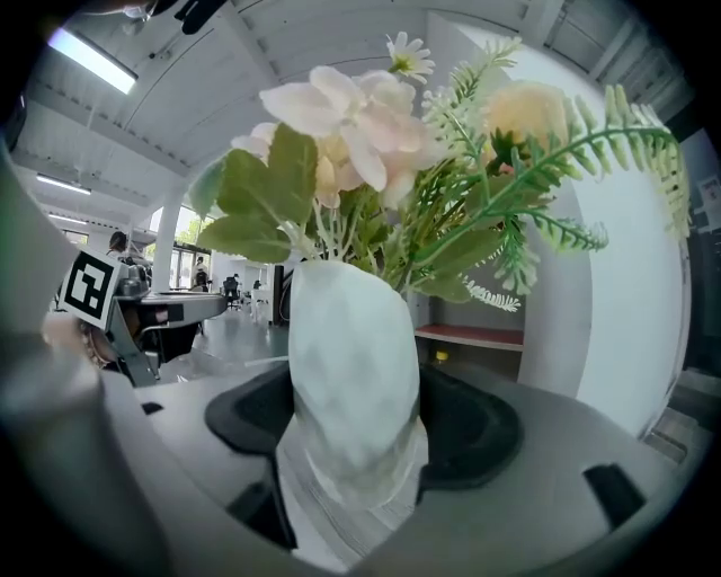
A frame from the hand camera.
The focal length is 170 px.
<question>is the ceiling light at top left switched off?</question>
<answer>No, it's lit.</answer>
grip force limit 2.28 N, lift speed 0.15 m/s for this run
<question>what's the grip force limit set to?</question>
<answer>The grip force limit is 2.28 N.</answer>
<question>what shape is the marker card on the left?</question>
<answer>square</answer>
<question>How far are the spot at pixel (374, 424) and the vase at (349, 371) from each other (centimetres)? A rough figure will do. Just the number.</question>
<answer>3</answer>
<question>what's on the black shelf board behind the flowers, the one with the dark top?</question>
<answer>the shelf board is reddish, not black; a small yellow object is near it</answer>
